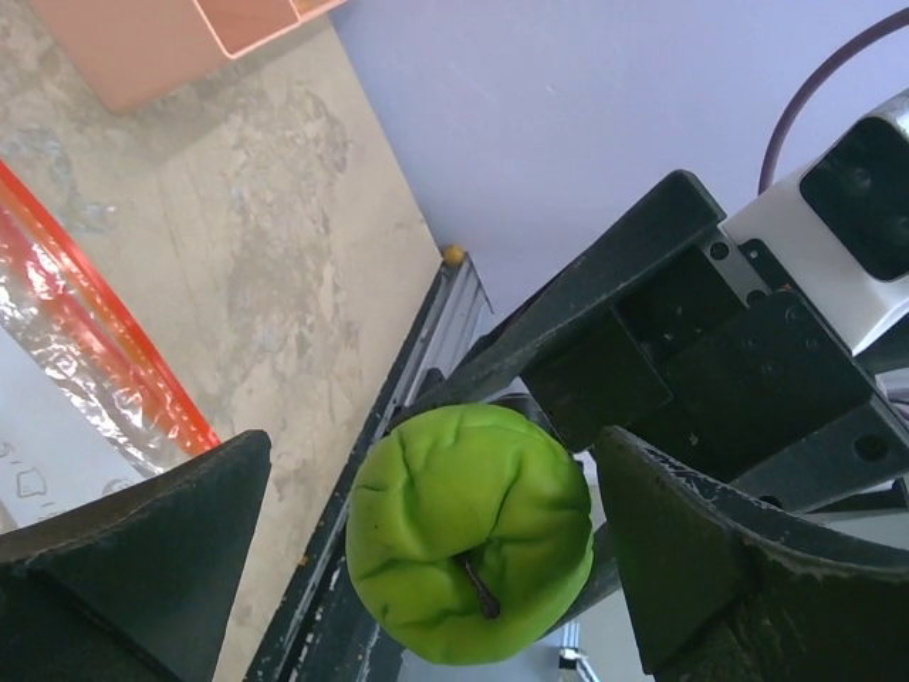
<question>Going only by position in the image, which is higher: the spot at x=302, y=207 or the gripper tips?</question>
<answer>the spot at x=302, y=207</answer>
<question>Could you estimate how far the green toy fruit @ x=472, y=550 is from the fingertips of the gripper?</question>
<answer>0.031 m</answer>
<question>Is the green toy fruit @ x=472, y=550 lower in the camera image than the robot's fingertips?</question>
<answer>yes</answer>
